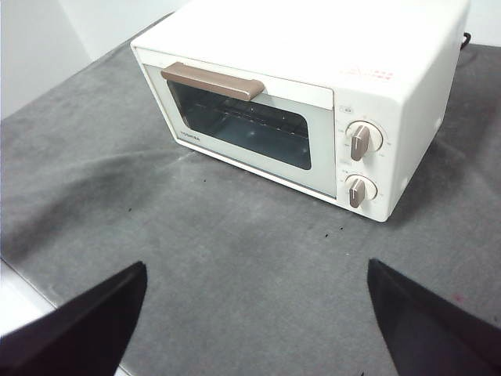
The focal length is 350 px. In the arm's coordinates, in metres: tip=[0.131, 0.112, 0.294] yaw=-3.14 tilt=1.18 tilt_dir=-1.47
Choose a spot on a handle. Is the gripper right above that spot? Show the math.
Handle: pixel (243, 89)
Where the gripper would land: below the picture
Error right in the picture ≈ -0.035 m
Error up in the picture ≈ 0.274 m
Picture right, in the arm's axes = (cos(yaw), sin(yaw)) = (cos(-3.14), sin(-3.14)) = (-1.000, -0.002)
Picture up, in the arm's axes = (-sin(yaw), cos(yaw)) = (0.002, -1.000)
Move = error right × picture right + error up × picture up = -0.035 × (-1.000, -0.002) + 0.274 × (0.002, -1.000) = (0.036, -0.274) m
Goal = tip + move = (0.131, 0.112) + (0.036, -0.274) = (0.167, -0.162) m
Length of the move = √(0.036² + (-0.274)²) = 0.276 m
Lined up (within 0.02 m)? 0.276 ≥ 0.02, so no
